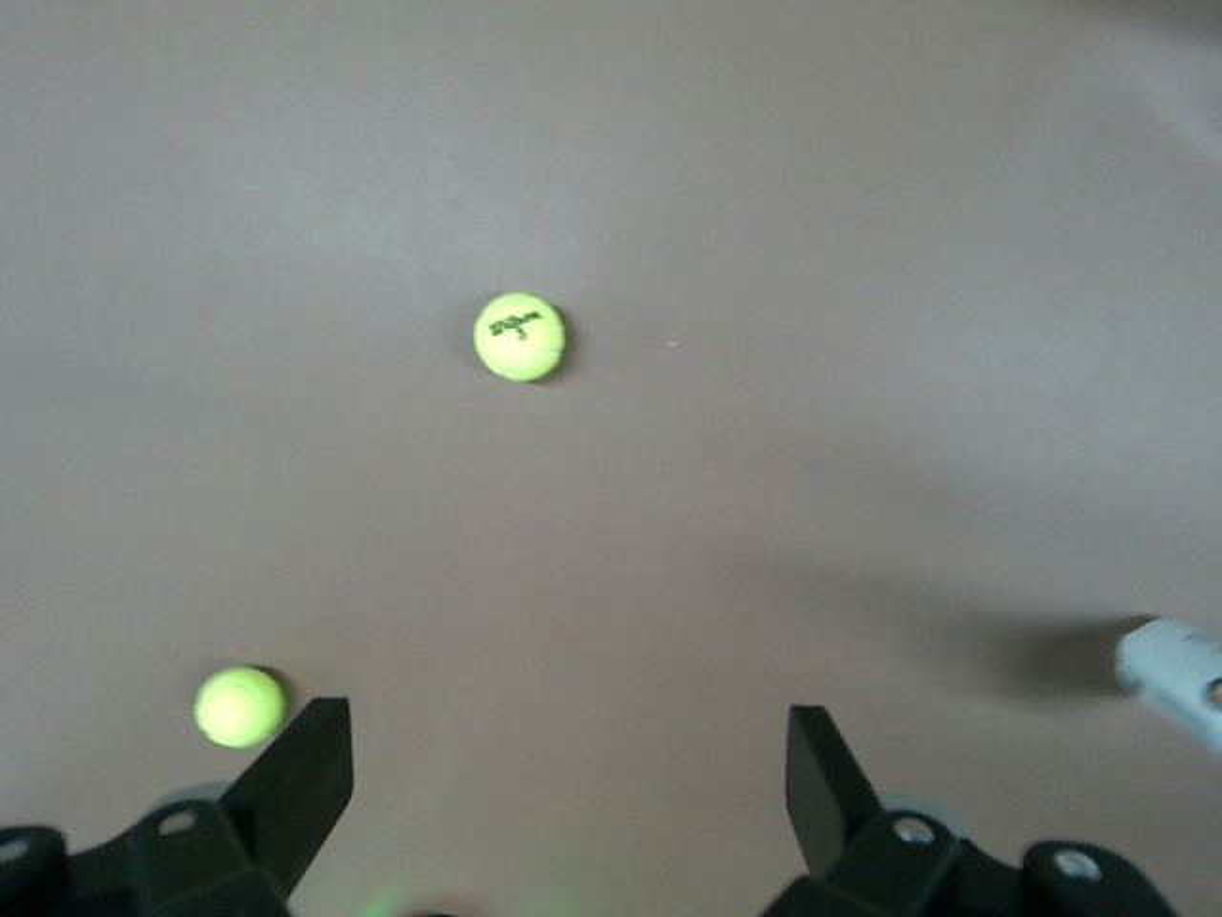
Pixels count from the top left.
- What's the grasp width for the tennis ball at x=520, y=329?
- 69 mm
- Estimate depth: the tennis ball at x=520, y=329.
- 564 mm
